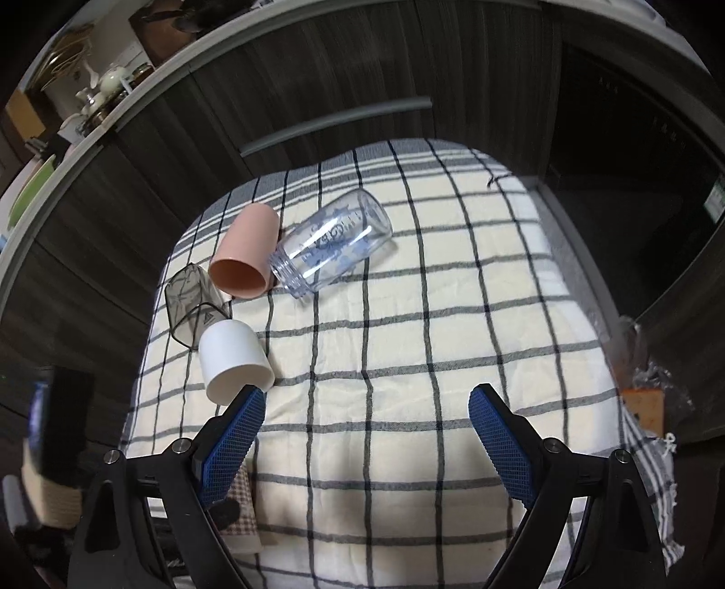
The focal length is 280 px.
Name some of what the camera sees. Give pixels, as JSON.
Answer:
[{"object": "gingham cup", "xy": [239, 507]}]

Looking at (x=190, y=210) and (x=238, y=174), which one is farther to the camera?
(x=190, y=210)

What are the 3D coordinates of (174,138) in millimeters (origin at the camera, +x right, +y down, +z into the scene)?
(-594, -536, 586)

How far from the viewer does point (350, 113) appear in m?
0.636

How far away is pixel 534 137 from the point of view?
2.173 ft

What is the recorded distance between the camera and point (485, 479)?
7.14 inches

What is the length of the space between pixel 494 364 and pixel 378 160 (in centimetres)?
34.3

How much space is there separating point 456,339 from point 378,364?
0.245ft

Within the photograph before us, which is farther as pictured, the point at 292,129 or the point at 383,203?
the point at 292,129

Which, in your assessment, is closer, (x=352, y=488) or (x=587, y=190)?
(x=352, y=488)

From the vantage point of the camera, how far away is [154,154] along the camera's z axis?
60.5 centimetres

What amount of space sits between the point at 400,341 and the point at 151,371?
0.353 metres

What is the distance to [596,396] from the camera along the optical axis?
7.14 inches

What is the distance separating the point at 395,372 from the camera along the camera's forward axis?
0.243 meters

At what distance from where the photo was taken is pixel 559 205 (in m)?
0.745

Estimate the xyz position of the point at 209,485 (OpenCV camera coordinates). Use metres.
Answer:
(-0.046, 0.050, 0.060)

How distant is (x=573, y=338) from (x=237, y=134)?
90.6 centimetres

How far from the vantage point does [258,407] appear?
104mm
